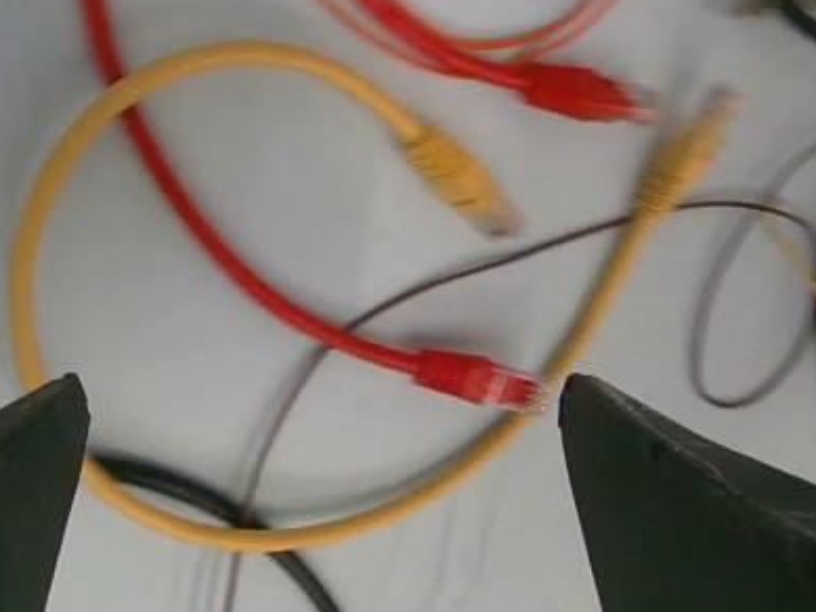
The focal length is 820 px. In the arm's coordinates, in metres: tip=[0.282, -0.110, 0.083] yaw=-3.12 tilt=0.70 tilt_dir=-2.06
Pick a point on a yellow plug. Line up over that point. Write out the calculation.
Yellow plug: pixel (445, 166)
Where the gripper would land: (216, 293)
Error right in the picture ≈ 0.062 m
Error up in the picture ≈ 0.032 m
Picture right, in the arm's axes = (cos(yaw), sin(yaw)) = (cos(-3.12), sin(-3.12)) = (-1.000, -0.022)
Picture up, in the arm's axes = (-sin(yaw), cos(yaw)) = (0.022, -1.000)
Move = error right × picture right + error up × picture up = 0.062 × (-1.000, -0.022) + 0.032 × (0.022, -1.000) = (-0.061, -0.033) m
New position = tip + move = (0.282, -0.110) + (-0.061, -0.033) = (0.221, -0.143) m
Distance to move = √((-0.061)² + (-0.033)²) = 0.069 m
Lined up before moving (within 0.02 m)? 0.069 ≥ 0.02, so no
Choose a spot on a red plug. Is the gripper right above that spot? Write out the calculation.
Red plug: pixel (475, 378)
Where the gripper would land: (216, 293)
Error right in the picture ≈ 0.071 m
Error up in the picture ≈ -0.030 m
Picture right, in the arm's axes = (cos(yaw), sin(yaw)) = (cos(-3.12), sin(-3.12)) = (-1.000, -0.022)
Picture up, in the arm's axes = (-sin(yaw), cos(yaw)) = (0.022, -1.000)
Move = error right × picture right + error up × picture up = 0.071 × (-1.000, -0.022) + (-0.030) × (0.022, -1.000) = (-0.072, 0.028) m
New position = tip + move = (0.282, -0.110) + (-0.072, 0.028) = (0.210, -0.082) m
Distance to move = √((-0.072)² + 0.028²) = 0.077 m
Lined up (within 0.02 m)? 0.077 ≥ 0.02, so no
